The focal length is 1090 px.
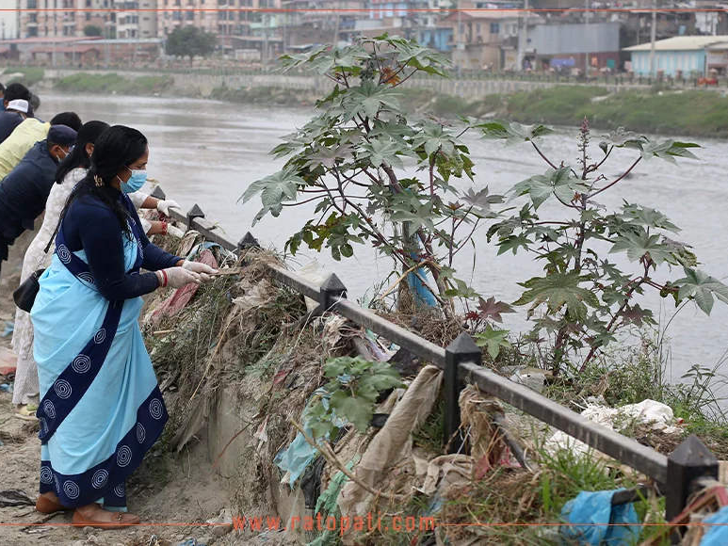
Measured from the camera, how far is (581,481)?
2595 mm

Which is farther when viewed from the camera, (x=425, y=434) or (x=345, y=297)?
(x=345, y=297)

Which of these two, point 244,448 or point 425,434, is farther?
point 244,448

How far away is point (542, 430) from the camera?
306cm

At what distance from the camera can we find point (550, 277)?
414 cm

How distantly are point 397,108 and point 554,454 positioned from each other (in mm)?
1762

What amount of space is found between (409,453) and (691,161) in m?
21.0

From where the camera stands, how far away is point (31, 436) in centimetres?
492

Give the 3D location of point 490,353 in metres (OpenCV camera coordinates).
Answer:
(0.41, 0.26, 3.57)

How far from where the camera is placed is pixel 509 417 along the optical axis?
3.17 m

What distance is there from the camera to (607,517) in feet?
7.90

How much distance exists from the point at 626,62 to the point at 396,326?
207 ft

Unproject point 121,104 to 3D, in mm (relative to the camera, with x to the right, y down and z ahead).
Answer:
(-11801, -8243, 53002)

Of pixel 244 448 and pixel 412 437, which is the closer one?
pixel 412 437

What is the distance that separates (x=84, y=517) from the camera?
3.90 metres

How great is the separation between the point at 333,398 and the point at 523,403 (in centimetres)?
62

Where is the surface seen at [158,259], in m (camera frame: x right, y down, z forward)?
(-0.79, -0.05, 4.18)

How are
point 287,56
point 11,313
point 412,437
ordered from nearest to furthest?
1. point 412,437
2. point 287,56
3. point 11,313

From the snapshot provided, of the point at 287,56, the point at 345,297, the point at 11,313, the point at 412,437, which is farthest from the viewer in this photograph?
the point at 11,313

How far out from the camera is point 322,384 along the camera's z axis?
11.5 ft

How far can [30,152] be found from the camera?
5.85 meters

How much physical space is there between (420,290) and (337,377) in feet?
4.39

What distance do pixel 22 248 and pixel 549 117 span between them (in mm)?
29520
